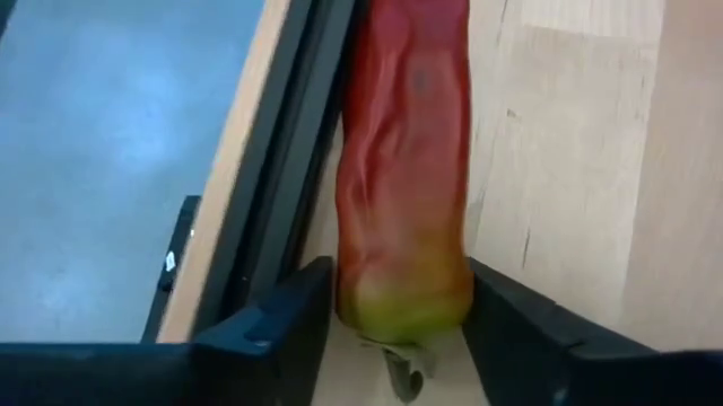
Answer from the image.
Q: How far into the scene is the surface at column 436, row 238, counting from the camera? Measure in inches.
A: about 3.5in
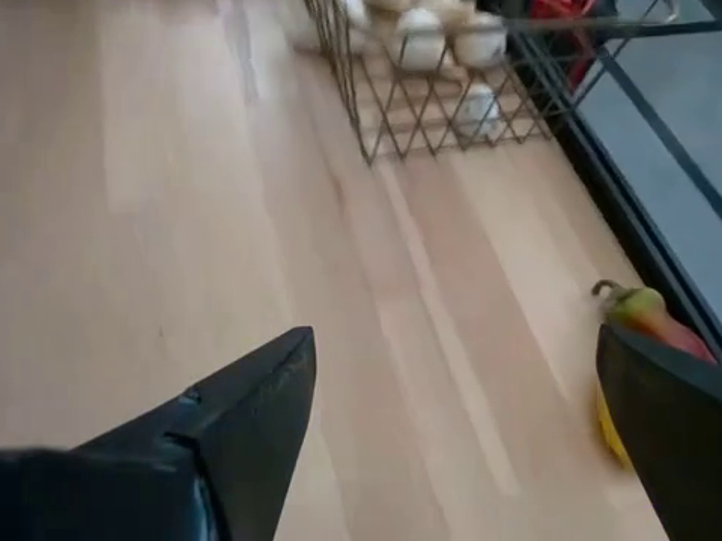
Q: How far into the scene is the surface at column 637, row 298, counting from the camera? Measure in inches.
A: about 11.4in
